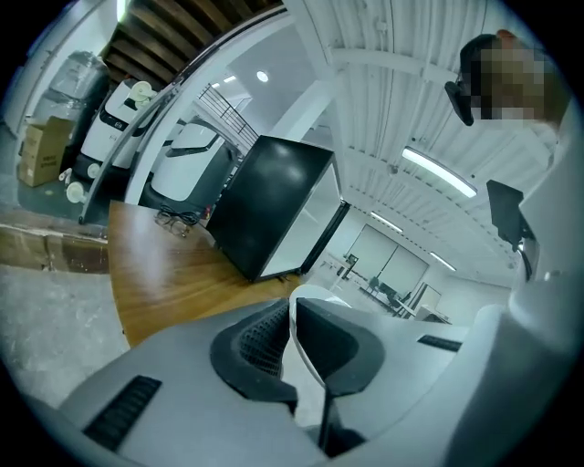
Check if the point at (236, 226) is closer to camera than the point at (352, 138). True or false?
True.
Determine whether the point at (271, 243) is positioned at a distance of less than 100 cm from the camera. True or false?
True.
Give a pixel on the wooden table, and its distance along the optical axis in cm.
(174, 273), 30.8 cm
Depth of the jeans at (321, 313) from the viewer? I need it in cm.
Not in the image.
